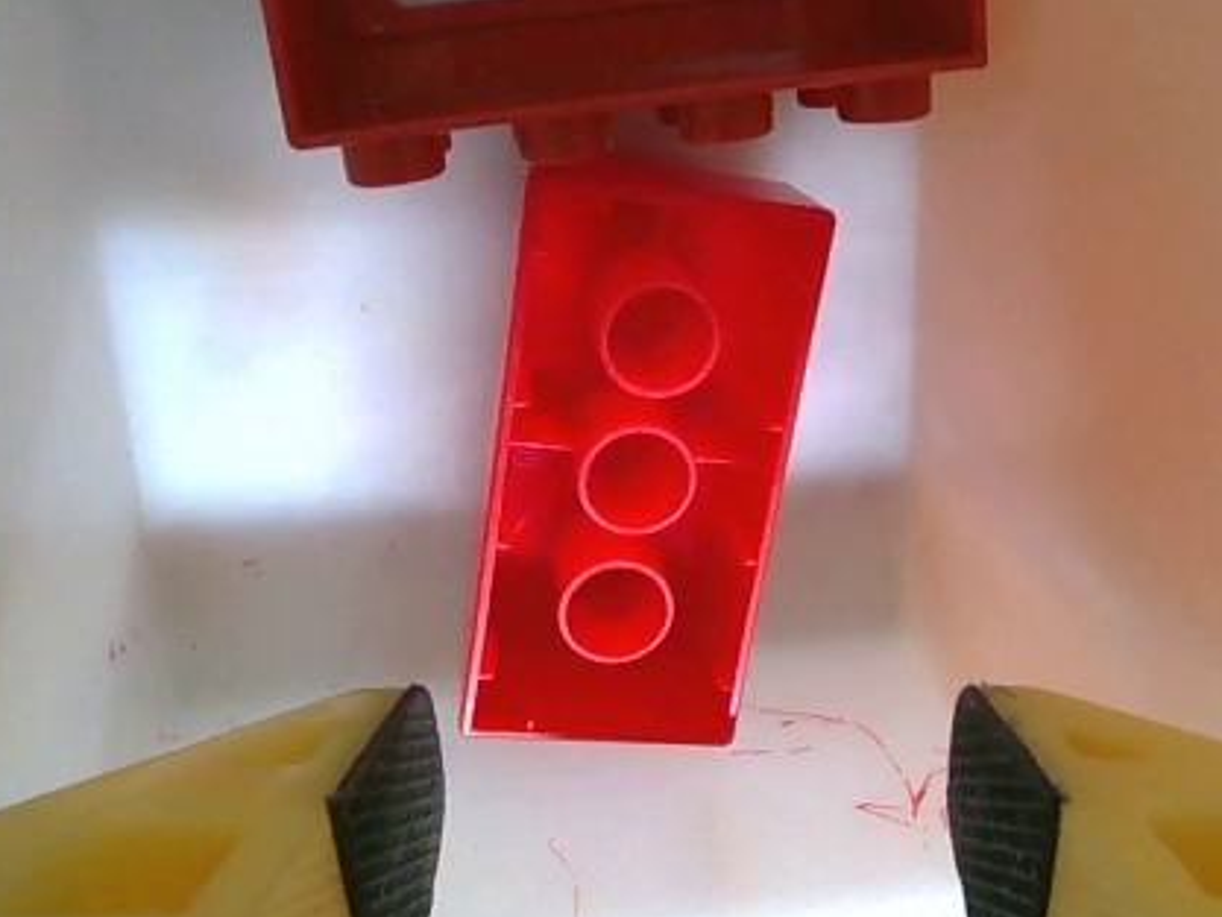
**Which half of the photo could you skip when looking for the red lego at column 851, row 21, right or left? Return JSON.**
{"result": "left"}

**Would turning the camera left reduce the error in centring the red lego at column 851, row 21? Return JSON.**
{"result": "no"}

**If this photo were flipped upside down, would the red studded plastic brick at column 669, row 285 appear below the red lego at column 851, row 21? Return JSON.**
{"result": "no"}

